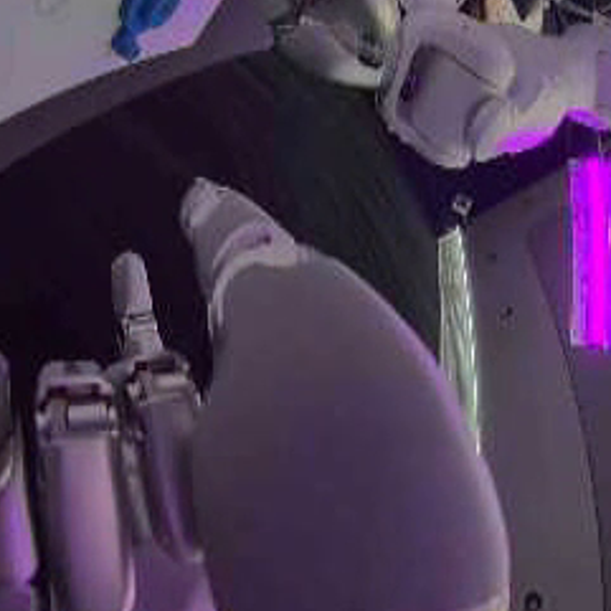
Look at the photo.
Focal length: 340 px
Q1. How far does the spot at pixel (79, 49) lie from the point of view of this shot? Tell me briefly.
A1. The estimated depth of the spot at pixel (79, 49) from the camera is 19.6 cm.

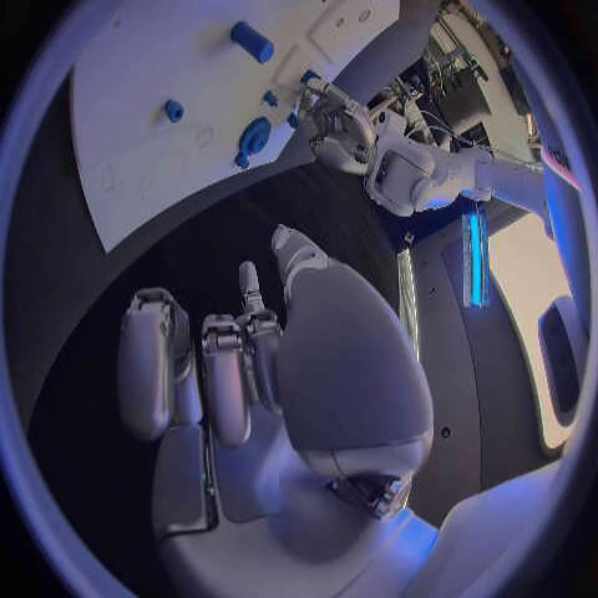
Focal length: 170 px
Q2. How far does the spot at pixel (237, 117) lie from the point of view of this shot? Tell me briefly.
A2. The estimated depth of the spot at pixel (237, 117) from the camera is 16.5 cm.

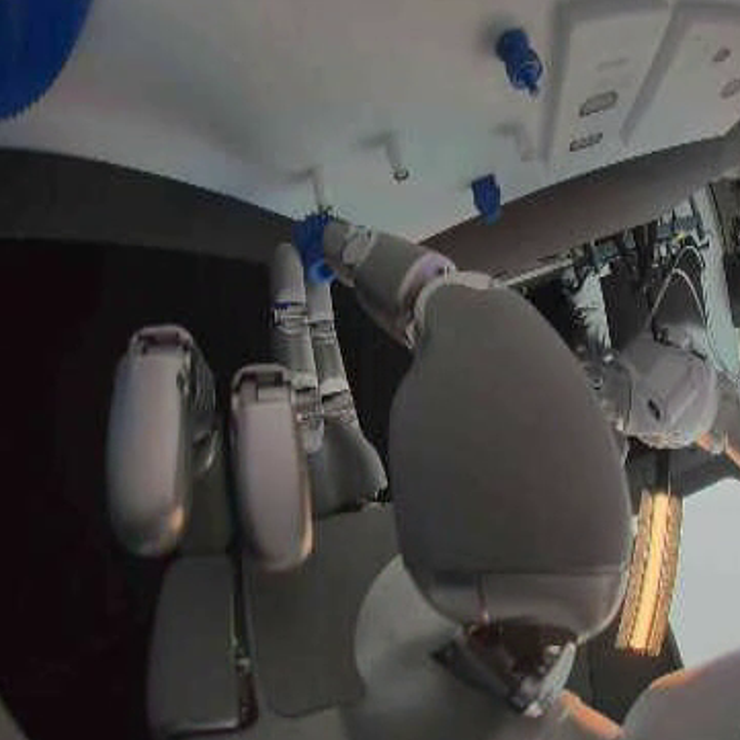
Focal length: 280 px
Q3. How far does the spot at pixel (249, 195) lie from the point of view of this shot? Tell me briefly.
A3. The estimated depth of the spot at pixel (249, 195) from the camera is 12.8 cm.

